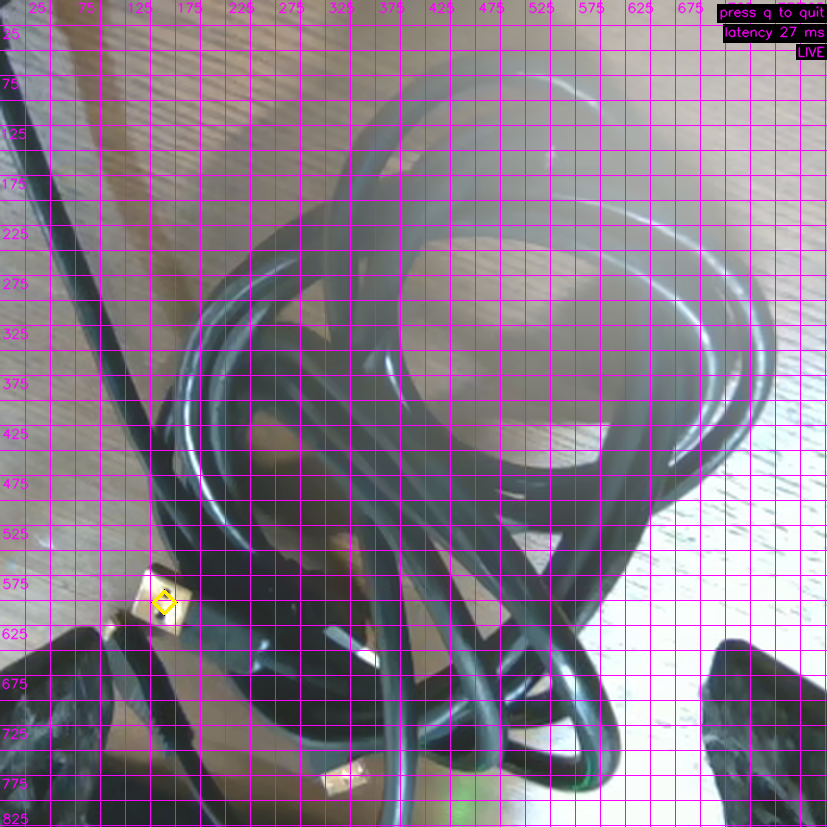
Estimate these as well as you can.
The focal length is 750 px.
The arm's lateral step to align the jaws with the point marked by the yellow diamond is 5.6 cm to the left.
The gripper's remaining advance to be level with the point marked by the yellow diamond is 6.0 cm.
